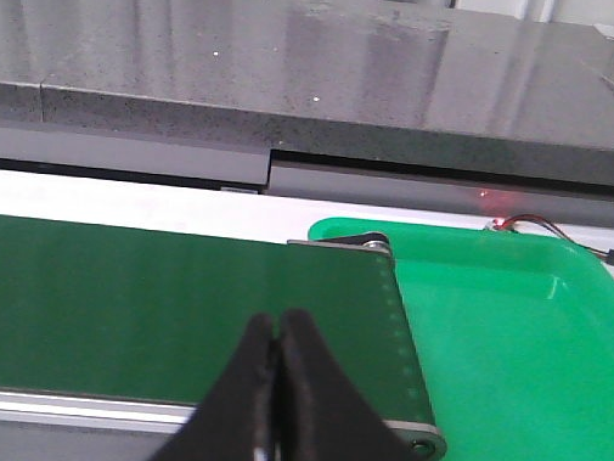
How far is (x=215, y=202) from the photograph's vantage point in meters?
0.599

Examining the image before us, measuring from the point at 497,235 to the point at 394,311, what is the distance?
0.705ft

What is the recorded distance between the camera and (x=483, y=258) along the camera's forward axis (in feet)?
1.829

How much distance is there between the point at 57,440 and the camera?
0.315 m

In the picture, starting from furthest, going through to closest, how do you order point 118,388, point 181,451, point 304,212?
point 304,212
point 118,388
point 181,451

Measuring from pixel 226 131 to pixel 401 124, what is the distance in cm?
17.3

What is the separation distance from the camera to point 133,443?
317 mm

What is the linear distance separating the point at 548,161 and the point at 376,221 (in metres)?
0.201

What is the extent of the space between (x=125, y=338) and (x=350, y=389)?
272 millimetres

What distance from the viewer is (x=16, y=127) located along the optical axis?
0.570m

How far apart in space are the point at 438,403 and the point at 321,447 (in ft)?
1.223

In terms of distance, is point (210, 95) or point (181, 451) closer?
point (181, 451)

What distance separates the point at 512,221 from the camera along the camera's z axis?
2.029 ft

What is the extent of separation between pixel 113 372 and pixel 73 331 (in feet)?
0.128

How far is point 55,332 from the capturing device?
327 millimetres

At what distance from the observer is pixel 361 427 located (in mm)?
75

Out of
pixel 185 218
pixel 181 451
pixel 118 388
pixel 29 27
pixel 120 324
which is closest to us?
pixel 181 451

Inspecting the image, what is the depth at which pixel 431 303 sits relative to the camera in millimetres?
515

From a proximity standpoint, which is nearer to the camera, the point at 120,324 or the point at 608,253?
the point at 120,324

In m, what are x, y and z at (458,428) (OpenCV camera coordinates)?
(0.098, 0.128, 0.405)

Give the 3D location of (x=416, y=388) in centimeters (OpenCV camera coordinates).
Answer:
(5.9, 8.5, 33.4)

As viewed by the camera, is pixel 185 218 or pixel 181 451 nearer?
pixel 181 451

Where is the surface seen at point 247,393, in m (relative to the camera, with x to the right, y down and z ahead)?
(-0.008, 0.022, 0.083)
